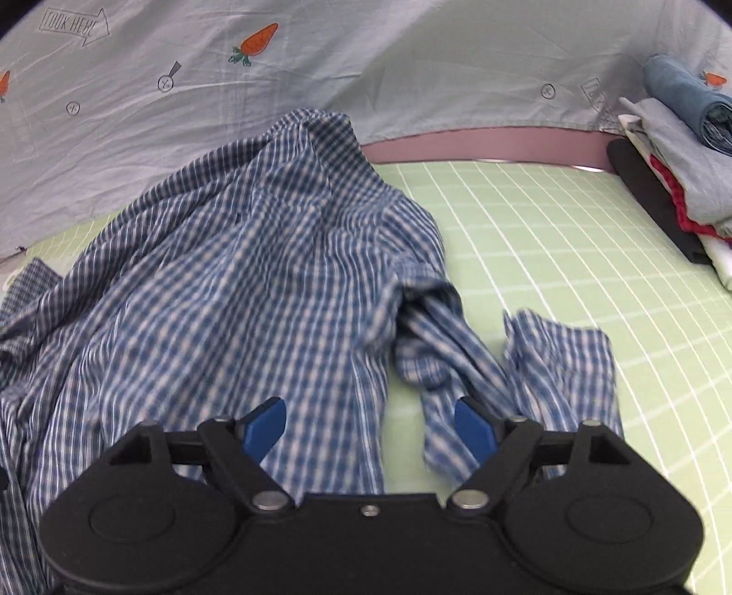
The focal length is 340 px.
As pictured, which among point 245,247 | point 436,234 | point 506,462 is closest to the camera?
point 506,462

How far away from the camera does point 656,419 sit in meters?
0.18

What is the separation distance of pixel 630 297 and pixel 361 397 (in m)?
0.27

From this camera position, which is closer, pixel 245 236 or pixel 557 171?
pixel 245 236

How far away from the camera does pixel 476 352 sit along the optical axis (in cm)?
18.5

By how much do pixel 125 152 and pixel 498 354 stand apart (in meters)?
0.57

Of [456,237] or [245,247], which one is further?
[456,237]

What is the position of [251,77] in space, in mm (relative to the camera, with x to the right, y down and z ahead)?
(-157, -308, 338)

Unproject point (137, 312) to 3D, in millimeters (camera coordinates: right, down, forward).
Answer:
(-151, -3, 181)

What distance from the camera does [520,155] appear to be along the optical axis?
0.46 metres

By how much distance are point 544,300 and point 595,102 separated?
1.456ft

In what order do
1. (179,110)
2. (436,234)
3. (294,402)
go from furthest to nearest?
(179,110)
(436,234)
(294,402)

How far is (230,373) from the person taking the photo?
0.19m

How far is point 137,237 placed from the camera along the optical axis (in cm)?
27.1

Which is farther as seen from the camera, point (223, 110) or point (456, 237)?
point (223, 110)

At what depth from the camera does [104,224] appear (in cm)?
39.9

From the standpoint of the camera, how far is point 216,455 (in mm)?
70

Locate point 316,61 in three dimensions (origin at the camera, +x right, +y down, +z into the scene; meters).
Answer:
(-0.073, -0.322, 0.337)

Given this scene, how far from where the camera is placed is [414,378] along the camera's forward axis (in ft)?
0.65

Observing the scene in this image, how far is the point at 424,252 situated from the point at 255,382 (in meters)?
0.16

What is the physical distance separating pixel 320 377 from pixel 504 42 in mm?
496

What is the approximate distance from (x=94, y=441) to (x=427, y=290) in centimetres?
24.5

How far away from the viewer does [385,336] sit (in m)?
0.20
